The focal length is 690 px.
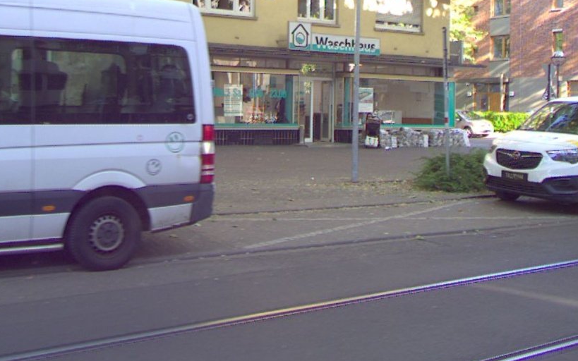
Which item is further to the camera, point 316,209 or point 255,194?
point 255,194

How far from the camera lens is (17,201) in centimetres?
599

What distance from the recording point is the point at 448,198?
11.6 meters

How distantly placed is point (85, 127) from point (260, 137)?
16.8m

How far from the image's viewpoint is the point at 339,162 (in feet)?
54.8

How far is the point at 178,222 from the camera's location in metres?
8.36

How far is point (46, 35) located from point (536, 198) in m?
8.68

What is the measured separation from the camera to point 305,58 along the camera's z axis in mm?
28006

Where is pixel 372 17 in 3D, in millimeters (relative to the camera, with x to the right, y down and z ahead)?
(3639, -6886, 30533)

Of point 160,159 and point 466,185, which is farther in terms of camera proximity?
point 466,185

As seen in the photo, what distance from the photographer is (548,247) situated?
7935 mm

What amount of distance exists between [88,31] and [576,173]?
776 centimetres

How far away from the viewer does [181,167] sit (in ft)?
22.7

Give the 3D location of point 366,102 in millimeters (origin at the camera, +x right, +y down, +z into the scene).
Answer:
(2781, -2740, 25437)

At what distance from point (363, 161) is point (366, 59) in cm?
1138

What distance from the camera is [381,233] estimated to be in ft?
28.4

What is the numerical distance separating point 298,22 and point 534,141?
12.9m

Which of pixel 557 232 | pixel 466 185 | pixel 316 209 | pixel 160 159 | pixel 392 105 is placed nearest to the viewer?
pixel 160 159

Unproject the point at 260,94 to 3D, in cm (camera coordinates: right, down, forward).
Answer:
(-114, -329, 2758)

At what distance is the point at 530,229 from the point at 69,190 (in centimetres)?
580

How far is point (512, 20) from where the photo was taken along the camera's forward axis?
5018 cm

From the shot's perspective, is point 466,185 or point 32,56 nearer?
point 32,56

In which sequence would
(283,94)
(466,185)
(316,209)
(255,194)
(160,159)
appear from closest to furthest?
1. (160,159)
2. (316,209)
3. (255,194)
4. (466,185)
5. (283,94)
